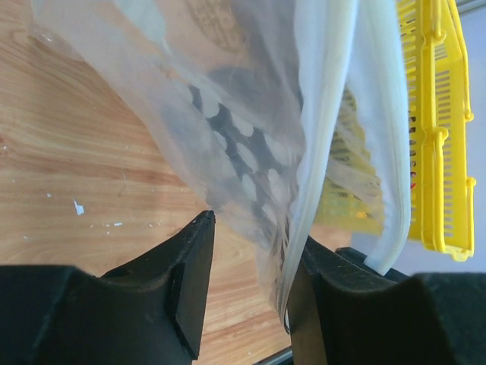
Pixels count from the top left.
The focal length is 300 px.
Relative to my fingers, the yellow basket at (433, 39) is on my right.
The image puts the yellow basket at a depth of 408 mm.
